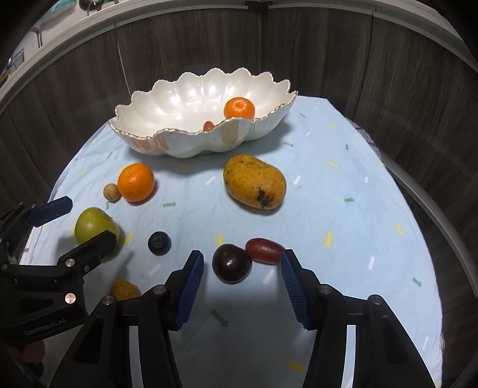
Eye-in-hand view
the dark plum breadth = 1 inch
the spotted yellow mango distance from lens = 6 inches
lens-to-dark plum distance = 5 inches
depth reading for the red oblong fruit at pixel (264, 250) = 5 inches
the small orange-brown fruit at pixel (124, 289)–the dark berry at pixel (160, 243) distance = 2 inches
